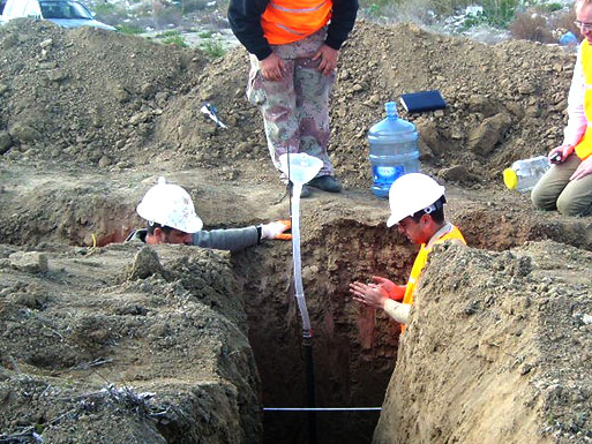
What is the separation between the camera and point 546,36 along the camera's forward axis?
1428 centimetres

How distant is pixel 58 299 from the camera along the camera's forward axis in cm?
458

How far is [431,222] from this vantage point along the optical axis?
5095 millimetres

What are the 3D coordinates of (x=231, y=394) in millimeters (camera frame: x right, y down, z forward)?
(-282, 759, 4105)

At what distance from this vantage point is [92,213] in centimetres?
705

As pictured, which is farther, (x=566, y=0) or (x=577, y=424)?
(x=566, y=0)

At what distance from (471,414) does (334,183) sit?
11.4 ft

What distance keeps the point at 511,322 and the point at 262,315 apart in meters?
2.59

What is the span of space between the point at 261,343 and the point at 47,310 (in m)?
2.27

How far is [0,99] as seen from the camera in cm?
930

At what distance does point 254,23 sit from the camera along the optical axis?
6.31 metres

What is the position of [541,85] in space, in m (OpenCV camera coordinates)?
(2.26, -1.26, 8.50)

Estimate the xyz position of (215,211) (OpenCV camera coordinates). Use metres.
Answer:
(-0.59, -0.08, 6.92)

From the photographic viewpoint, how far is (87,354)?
13.4 feet

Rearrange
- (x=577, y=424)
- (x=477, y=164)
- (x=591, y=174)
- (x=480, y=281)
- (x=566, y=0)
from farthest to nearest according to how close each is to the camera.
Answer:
(x=566, y=0), (x=477, y=164), (x=591, y=174), (x=480, y=281), (x=577, y=424)

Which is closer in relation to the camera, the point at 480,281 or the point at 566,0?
the point at 480,281

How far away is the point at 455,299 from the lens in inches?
176

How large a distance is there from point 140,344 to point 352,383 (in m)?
2.60

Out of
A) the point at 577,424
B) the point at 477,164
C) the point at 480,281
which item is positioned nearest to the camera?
the point at 577,424

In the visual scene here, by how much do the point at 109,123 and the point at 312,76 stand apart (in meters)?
2.90

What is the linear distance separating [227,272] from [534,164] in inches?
127

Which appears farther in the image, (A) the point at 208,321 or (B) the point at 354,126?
(B) the point at 354,126

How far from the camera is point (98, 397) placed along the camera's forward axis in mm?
3368
